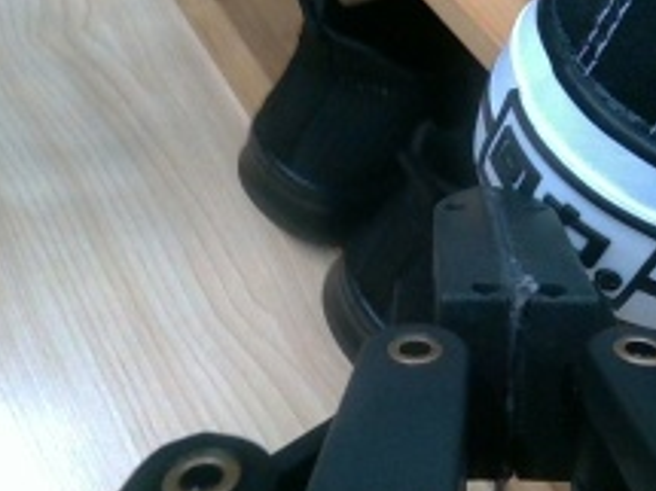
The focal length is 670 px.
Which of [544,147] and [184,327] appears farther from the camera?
[184,327]

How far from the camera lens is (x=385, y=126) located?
27.8cm

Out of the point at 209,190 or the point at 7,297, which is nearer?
the point at 7,297

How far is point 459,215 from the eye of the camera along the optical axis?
112mm

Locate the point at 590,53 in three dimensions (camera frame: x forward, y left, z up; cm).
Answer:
(12.3, -5.2, 3.8)

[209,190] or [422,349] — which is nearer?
[422,349]

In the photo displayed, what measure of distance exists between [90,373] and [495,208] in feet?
0.803

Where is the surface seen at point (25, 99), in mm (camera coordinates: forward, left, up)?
(389, 164, 82)

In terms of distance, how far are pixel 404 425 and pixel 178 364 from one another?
0.264 metres

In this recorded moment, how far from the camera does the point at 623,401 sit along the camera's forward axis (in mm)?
63

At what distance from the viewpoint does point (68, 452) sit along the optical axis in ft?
0.960

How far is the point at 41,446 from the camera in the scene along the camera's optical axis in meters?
0.294

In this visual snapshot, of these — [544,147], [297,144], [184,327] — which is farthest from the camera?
[184,327]

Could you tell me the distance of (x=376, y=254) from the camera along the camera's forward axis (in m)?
0.263

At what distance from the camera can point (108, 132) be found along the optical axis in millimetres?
380

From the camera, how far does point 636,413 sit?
6.1cm

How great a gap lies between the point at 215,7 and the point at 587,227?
351mm

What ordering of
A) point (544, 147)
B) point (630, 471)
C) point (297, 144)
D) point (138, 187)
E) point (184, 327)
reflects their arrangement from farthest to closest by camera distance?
point (138, 187) → point (184, 327) → point (297, 144) → point (544, 147) → point (630, 471)

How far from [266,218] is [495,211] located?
252mm

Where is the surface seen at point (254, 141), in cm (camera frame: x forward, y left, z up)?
(31.8, 3.3, 4.9)

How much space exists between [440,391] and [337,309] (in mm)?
222

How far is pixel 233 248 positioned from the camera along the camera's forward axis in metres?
0.346

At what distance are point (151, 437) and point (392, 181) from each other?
15.1cm
